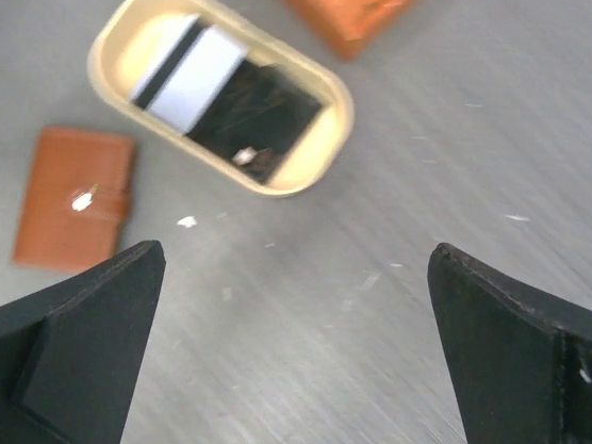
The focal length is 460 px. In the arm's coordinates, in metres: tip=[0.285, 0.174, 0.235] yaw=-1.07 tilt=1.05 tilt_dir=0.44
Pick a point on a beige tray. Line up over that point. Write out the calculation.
Beige tray: pixel (126, 44)
Going straight down, the gripper lands at: (270, 265)
Error right in the picture ≈ -0.114 m
Error up in the picture ≈ 0.169 m
Picture right, in the arm's axes = (cos(yaw), sin(yaw)) = (cos(-1.07), sin(-1.07)) = (0.480, -0.877)
Picture up, in the arm's axes = (-sin(yaw), cos(yaw)) = (0.877, 0.480)
Move = error right × picture right + error up × picture up = -0.114 × (0.480, -0.877) + 0.169 × (0.877, 0.480) = (0.093, 0.181) m
New position = tip + move = (0.285, 0.174) + (0.093, 0.181) = (0.378, 0.355) m
Length of the move = √(0.093² + 0.181²) = 0.203 m
Lined up before the move (within 0.02 m)? 0.203 ≥ 0.02, so no
